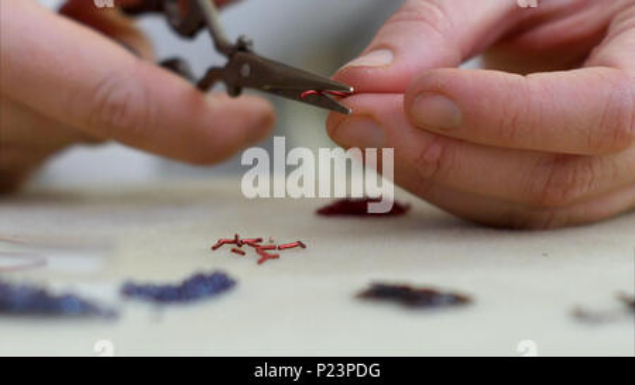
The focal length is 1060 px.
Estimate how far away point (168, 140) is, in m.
0.363
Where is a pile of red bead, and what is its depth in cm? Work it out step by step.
Pixel: (257, 247)
Opposite edges: (215, 244), (305, 247)
Apparent size = √((305 - 215)² + (247 - 244)²) = 90 px
Physical size ≈ 2.3 cm
Depth = focal length · physical size / apparent size = 1060 · 2.3 / 90 = 27.1 cm
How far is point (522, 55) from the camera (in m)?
0.367
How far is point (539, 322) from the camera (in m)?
0.222
